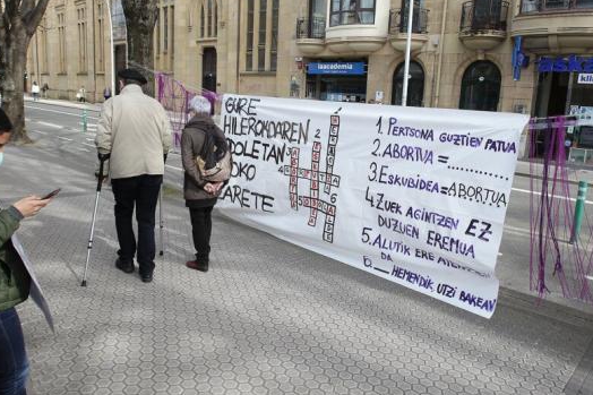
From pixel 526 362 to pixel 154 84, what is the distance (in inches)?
289

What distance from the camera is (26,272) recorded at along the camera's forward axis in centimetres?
232

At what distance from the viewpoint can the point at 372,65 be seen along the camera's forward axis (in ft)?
74.1

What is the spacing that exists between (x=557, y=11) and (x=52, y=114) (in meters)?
27.5

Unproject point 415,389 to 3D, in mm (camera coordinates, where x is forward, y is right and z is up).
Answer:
(3185, 778, -1249)

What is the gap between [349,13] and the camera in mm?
22509

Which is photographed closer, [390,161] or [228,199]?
[390,161]

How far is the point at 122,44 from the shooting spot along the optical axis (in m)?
42.4

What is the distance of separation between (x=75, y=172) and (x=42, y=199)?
9.06 meters

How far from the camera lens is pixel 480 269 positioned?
12.2 feet

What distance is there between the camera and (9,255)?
2.27m

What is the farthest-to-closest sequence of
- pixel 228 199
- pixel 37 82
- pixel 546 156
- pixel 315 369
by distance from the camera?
pixel 37 82 → pixel 228 199 → pixel 546 156 → pixel 315 369

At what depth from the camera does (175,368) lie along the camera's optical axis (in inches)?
129

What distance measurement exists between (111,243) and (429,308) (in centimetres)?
365

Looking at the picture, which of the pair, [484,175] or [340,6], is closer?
[484,175]

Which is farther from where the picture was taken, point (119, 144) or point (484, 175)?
point (119, 144)

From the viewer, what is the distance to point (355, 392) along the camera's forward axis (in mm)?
3132

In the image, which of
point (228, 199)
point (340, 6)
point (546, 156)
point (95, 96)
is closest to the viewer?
point (546, 156)

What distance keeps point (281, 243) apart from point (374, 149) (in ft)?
6.99

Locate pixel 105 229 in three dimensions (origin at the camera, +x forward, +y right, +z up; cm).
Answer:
(631, -246, -41)

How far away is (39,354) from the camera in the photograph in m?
3.37

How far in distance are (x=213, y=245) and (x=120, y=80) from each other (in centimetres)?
222

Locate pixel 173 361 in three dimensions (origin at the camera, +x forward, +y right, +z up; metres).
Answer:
(3.37, -0.84, -1.12)
